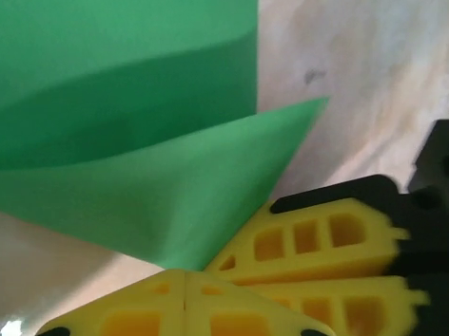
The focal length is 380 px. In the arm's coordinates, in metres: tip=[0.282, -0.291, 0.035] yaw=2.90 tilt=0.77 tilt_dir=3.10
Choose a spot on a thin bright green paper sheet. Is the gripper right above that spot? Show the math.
Thin bright green paper sheet: at (70, 60)
Where the gripper would land: (148, 263)
Gap right in the image ≈ -0.016 m
Gap up in the image ≈ 0.056 m
Image right, in the arm's axes = (cos(yaw), sin(yaw)) = (cos(2.90), sin(2.90)) = (-0.971, 0.239)
Image up, in the arm's axes = (-sin(yaw), cos(yaw)) = (-0.239, -0.971)
Move = gap right * image right + gap up * image up = -0.016 * (-0.971, 0.239) + 0.056 * (-0.239, -0.971) = (0.002, -0.058) m
Target = tip + move = (0.282, -0.291) + (0.002, -0.058) = (0.284, -0.349) m
Length of the move = sqrt(0.002^2 + (-0.058)^2) = 0.058 m
Lined up (within 0.02 m)? 0.058 >= 0.02, so no
